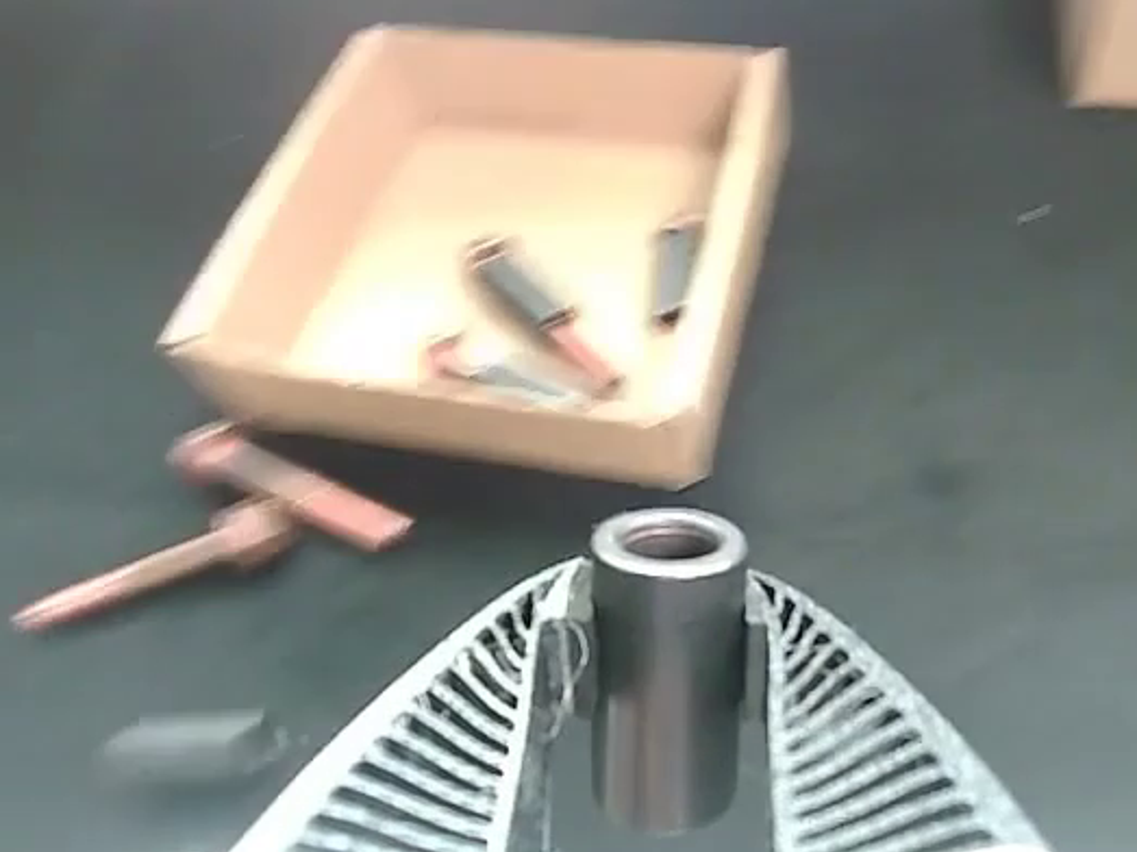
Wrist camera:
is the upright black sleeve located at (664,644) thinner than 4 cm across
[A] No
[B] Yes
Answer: [B]
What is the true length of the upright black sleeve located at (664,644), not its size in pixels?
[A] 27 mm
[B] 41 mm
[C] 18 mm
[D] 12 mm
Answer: [B]
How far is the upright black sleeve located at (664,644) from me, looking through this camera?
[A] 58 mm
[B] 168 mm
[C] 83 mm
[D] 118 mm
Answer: [D]
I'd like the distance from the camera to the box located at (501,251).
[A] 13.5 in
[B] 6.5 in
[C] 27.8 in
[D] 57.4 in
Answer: [A]
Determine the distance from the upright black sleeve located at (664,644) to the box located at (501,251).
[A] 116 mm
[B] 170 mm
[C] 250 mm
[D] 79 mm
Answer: [C]
